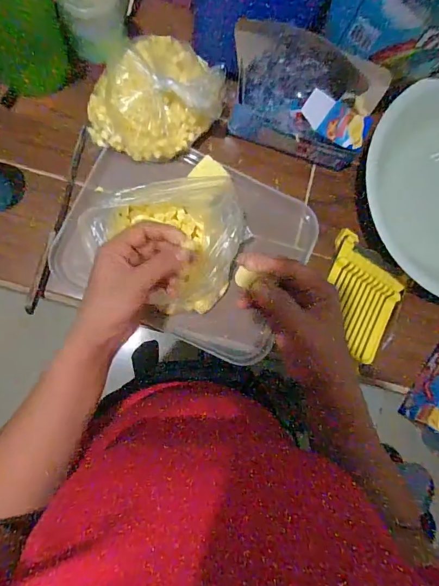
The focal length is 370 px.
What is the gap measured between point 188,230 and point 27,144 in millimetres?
280

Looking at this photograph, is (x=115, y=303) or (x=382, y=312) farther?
(x=382, y=312)

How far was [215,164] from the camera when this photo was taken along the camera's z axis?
48.7cm

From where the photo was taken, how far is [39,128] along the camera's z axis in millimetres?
533

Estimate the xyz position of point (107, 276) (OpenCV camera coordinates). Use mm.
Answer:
(-99, -14, 329)

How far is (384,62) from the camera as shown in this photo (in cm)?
44.2

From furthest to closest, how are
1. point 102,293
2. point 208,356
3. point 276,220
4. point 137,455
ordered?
1. point 276,220
2. point 208,356
3. point 137,455
4. point 102,293

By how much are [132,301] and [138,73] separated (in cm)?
28.8

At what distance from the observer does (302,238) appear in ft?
1.745

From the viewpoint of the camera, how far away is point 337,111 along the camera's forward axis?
0.463 metres

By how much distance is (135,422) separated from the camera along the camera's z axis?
16.24 inches

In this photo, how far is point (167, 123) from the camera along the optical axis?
0.472m

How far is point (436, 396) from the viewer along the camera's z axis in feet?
1.600

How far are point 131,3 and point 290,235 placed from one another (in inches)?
15.25

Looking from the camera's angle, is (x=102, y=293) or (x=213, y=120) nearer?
(x=102, y=293)

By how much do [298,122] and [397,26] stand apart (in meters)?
0.139

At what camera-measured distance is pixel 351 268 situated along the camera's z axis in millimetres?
511

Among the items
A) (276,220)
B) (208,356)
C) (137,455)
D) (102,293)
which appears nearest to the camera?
(102,293)

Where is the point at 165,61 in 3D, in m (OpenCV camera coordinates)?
(-0.068, -0.294, 0.468)

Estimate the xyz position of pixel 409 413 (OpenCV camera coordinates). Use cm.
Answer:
(25.9, 16.5, 50.4)

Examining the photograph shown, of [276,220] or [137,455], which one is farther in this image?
[276,220]

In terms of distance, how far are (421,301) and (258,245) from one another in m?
0.274

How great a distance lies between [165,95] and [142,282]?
0.272 metres
